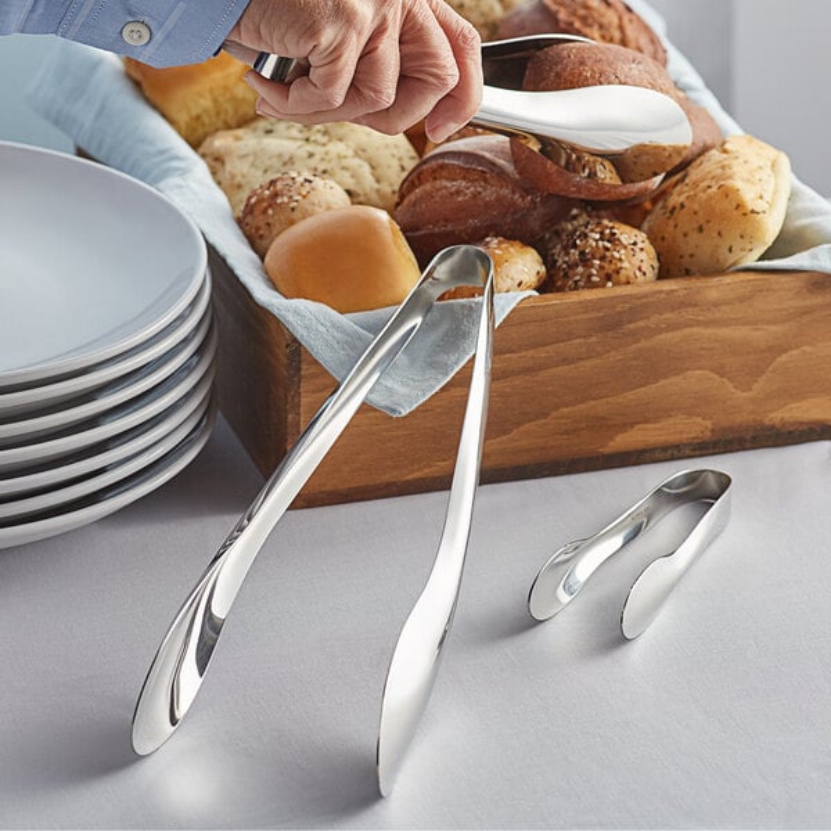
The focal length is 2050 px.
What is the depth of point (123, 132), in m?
1.203
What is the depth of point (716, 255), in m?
1.044
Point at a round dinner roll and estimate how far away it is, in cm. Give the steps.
Pixel: (344, 259)
Opposite edges: (266, 256), (417, 263)
Apparent size = √((417 − 266)² + (263 − 256)²) = 151 px
Real size ≈ 7.4 cm
Depth = focal length × real size ÷ apparent size = 2050 × 7.4 ÷ 151 = 100.5 cm
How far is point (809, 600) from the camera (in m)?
0.940
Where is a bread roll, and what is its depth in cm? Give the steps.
Pixel: (310, 155)
Opposite edges: (200, 153), (416, 161)
Apparent size = √((416 − 200)² + (161 − 153)²) = 216 px
Real size ≈ 12.2 cm
Depth = focal length × real size ÷ apparent size = 2050 × 12.2 ÷ 216 = 115.8 cm
